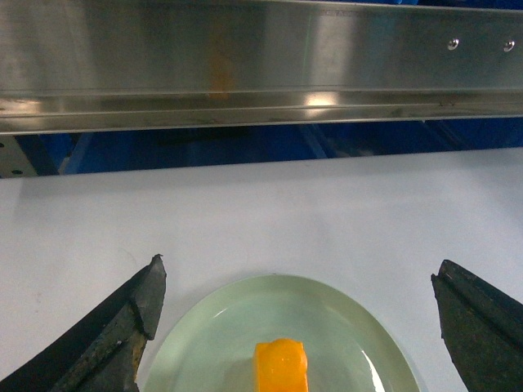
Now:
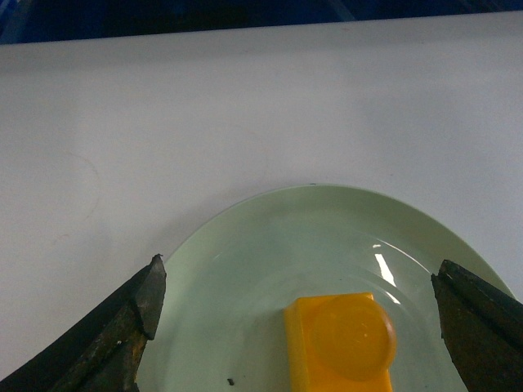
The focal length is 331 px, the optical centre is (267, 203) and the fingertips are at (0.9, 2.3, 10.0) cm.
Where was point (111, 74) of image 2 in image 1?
[150, 195]
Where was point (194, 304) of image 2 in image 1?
[192, 353]
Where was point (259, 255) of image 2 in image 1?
[238, 320]
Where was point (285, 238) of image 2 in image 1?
[256, 309]
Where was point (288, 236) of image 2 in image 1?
[257, 308]
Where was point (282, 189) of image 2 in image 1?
[254, 277]
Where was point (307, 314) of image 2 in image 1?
[261, 352]
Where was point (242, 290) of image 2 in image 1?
[225, 344]
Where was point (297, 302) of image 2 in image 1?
[256, 344]
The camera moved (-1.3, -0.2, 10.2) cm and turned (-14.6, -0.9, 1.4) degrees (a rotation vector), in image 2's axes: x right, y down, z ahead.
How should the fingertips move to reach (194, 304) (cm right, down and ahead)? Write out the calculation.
Match in image 1: (192, 353)
Lens distortion: small
Without the rotation = (192, 353) rotated by (14.6, 0.9, -1.4) degrees = (205, 261)
Shift in y = 261 - 304 = -43 px
Pixels from centre = 261 - 203 = 58 px
Depth = (focal length * move down - pixels from centre * move ahead) / shift = (331 * (-0.2) - 58 * 10.2) / (-43) = (-66.2 - 591.6) / (-43) = -657.8 / (-43) = 15.3 cm
Right of the camera = (x - centre x) * depth / focal length = (194 - 267) * 15.3 / 331 = -3.4 cm
Down from the camera = (y - centre y) * depth / focal length = (304 - 203) * 15.3 / 331 = 4.7 cm
From the fingertips = (right, down, depth) - fingertips = (-3.4, 4.7, 15.3) - (0.9, 2.3, 10.0) = (-4.3, 2.4, 5.3) cm
Between the fingers? no
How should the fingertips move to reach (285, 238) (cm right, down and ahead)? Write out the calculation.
Match in image 1: (256, 309)
Lens distortion: small
Without the rotation = (256, 309) rotated by (14.6, 0.9, -1.4) degrees = (263, 221)
Shift in x = 263 - 285 = -22 px
Pixels from centre = 263 - 267 = -4 px
Depth = (focal length * move right - pixels from centre * move ahead) / shift = (331 * (-1.3) - (-4) * 10.2) / (-22) = (-430.3 - (-40.8)) / (-22) = -389.5 / (-22) = 17.7 cm
Right of the camera = (x - centre x) * depth / focal length = (285 - 267) * 17.7 / 331 = 1.0 cm
Down from the camera = (y - centre y) * depth / focal length = (238 - 203) * 17.7 / 331 = 1.9 cm
From the fingertips = (right, down, depth) - fingertips = (1.0, 1.9, 17.7) - (0.9, 2.3, 10.0) = (0.1, -0.4, 7.7) cm
Between the fingers? no
